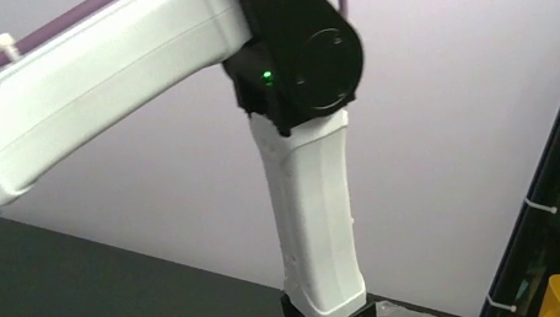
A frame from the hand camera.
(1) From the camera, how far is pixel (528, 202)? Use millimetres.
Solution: approx. 753 mm
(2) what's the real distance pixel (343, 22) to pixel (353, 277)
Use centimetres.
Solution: approx. 21.1 cm
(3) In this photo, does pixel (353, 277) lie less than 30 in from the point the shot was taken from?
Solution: yes
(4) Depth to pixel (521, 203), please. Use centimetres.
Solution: approx. 76.3 cm
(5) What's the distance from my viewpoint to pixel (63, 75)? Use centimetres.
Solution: approx. 27.4 cm
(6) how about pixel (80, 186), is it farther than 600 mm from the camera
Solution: yes
